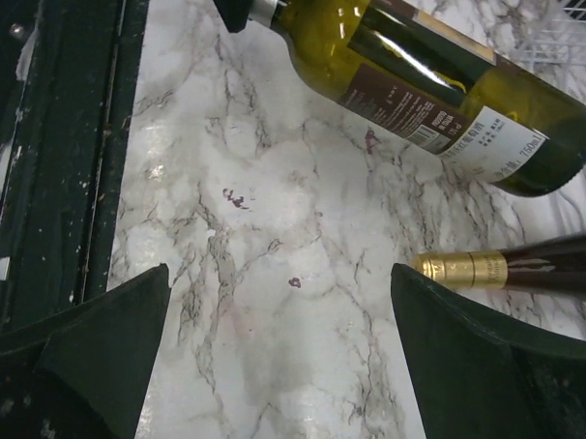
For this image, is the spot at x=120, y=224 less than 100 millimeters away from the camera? no
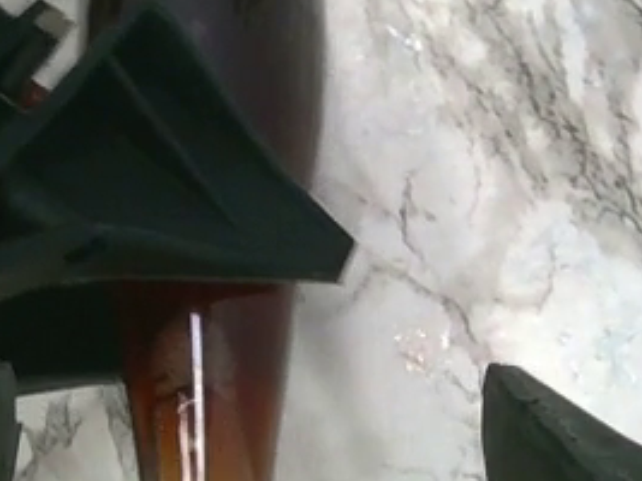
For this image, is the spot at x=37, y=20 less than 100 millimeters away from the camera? no
